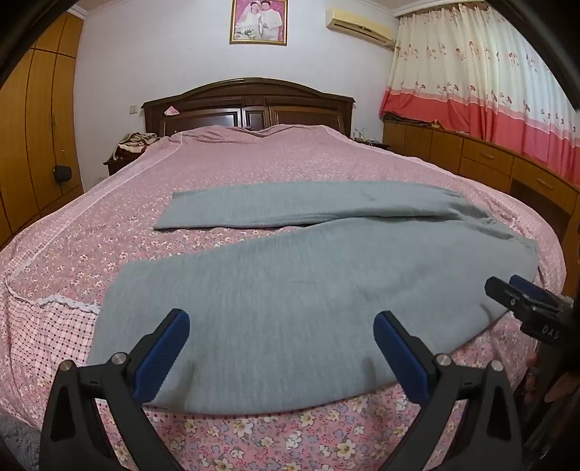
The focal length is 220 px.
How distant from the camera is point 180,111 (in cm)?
172.3

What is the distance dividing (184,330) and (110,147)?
267.7cm

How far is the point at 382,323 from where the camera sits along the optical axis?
9.1 centimetres

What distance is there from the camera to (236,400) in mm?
88

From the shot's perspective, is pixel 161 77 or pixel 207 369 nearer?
pixel 207 369

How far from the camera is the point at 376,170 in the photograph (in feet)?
1.910

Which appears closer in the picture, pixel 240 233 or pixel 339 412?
pixel 339 412

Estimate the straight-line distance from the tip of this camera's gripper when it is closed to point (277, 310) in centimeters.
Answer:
1.1

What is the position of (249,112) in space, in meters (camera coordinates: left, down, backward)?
(0.310, -1.316, -1.854)

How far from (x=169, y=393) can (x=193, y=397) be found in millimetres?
13

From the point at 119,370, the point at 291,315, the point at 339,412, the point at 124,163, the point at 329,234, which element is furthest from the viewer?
the point at 124,163

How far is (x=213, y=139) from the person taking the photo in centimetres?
143.9

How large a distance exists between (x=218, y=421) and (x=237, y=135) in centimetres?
173.3

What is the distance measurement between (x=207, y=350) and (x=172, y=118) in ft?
7.528

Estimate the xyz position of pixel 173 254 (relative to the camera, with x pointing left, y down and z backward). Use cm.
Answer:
(10.5, 0.6, -20.0)

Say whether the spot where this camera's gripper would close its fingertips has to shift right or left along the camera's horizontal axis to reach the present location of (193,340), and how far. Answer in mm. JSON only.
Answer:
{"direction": "left", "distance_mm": 51}

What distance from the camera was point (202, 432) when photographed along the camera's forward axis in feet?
0.245

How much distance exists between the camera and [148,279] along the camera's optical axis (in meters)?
0.160

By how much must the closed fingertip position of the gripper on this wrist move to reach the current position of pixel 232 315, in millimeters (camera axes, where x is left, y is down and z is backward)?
(30, 8, -5)

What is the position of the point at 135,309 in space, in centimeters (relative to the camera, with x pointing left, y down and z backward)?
(10.4, 4.4, -13.0)

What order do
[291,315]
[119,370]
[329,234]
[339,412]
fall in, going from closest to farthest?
[119,370] < [339,412] < [291,315] < [329,234]

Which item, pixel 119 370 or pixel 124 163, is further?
pixel 124 163

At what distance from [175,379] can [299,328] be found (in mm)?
78

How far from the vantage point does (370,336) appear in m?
0.120

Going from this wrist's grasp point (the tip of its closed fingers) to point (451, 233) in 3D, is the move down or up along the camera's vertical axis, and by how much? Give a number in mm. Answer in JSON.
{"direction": "up", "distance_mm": 55}

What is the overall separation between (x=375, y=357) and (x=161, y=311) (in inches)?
5.47

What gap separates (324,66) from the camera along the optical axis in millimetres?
1796
